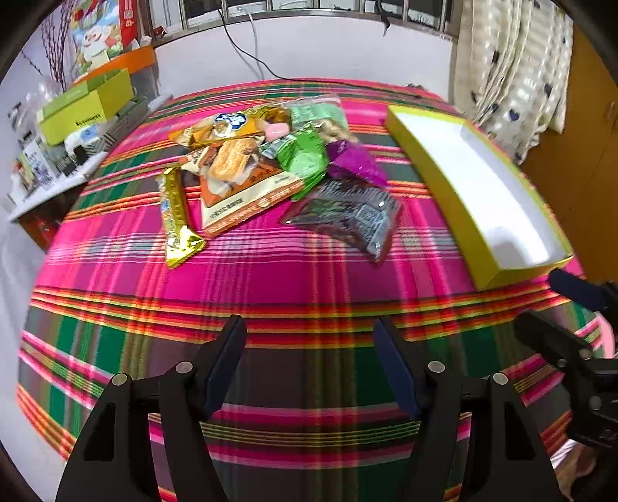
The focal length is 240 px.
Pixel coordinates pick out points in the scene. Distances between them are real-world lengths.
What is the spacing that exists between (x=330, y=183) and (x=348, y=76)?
2.188ft

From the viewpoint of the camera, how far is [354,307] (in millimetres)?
152

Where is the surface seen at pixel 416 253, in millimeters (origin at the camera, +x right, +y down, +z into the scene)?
(87, -5, 176)

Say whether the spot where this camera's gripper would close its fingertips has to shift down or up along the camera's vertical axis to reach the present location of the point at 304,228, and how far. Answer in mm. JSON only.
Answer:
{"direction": "up", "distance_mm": 59}

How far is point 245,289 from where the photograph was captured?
160 millimetres

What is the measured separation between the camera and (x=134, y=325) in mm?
142

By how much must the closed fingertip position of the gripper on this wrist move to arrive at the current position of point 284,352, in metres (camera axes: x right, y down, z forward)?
(-0.013, 0.022, 0.006)

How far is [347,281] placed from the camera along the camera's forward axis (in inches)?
6.43

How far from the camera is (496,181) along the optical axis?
0.237 m

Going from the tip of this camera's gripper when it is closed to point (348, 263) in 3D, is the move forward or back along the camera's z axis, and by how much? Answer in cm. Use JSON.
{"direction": "forward", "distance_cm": 4.0}

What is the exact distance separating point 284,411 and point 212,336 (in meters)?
0.066

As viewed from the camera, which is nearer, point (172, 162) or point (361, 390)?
point (361, 390)

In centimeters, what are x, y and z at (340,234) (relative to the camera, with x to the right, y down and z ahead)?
(2.5, -1.8, 17.5)

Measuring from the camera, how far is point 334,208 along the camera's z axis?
17.6cm

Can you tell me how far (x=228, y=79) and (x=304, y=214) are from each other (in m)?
0.736

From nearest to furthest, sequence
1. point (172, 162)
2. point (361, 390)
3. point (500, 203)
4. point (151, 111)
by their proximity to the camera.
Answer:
1. point (361, 390)
2. point (500, 203)
3. point (172, 162)
4. point (151, 111)

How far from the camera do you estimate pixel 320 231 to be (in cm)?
18.4

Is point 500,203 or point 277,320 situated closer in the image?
point 277,320

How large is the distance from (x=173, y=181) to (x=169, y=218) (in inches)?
1.95

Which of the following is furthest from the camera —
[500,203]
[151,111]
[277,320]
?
[151,111]

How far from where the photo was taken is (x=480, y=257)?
0.148 m

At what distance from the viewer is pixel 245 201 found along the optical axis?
0.180 meters

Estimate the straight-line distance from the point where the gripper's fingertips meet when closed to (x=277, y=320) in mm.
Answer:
26

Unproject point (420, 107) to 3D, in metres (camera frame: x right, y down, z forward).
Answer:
(0.239, -0.320, 0.384)

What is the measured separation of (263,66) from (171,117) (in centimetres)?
39.9

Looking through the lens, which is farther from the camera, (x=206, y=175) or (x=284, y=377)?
(x=206, y=175)

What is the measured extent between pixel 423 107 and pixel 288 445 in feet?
1.899
